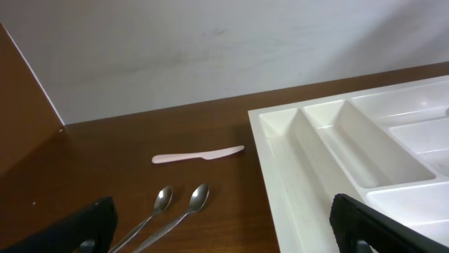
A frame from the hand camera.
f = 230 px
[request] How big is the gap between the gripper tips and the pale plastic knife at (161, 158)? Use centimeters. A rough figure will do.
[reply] 36 centimetres
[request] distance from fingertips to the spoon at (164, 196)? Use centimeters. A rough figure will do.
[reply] 26 centimetres
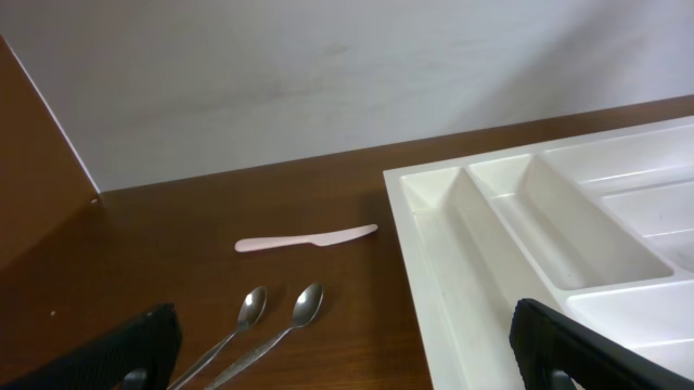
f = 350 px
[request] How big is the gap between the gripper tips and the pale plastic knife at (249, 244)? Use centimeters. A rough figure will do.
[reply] 36 centimetres
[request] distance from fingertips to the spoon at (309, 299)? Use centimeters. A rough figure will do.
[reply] 23 centimetres
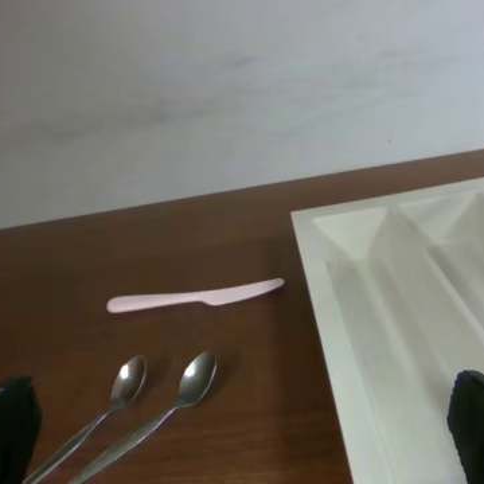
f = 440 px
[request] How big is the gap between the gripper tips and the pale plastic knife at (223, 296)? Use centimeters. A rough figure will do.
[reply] 32 centimetres
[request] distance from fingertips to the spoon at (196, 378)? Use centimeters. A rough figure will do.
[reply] 23 centimetres
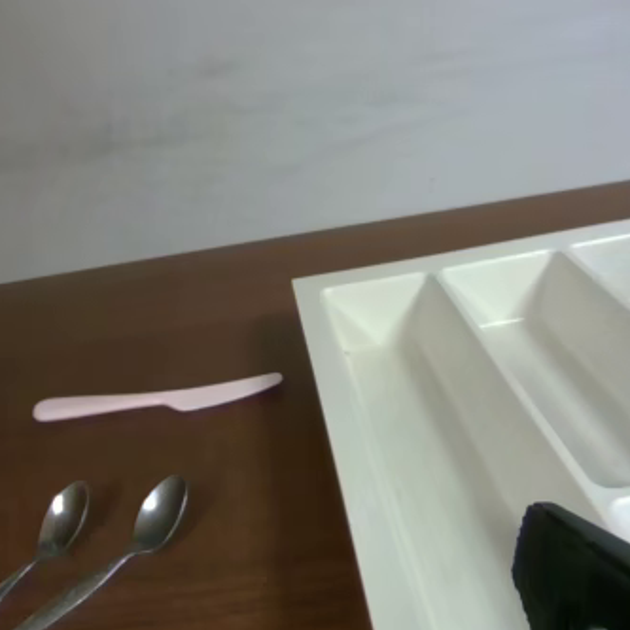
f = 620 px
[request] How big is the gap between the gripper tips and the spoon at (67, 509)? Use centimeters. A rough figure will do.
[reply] 26 centimetres
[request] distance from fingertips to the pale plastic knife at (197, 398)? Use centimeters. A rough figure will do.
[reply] 32 centimetres
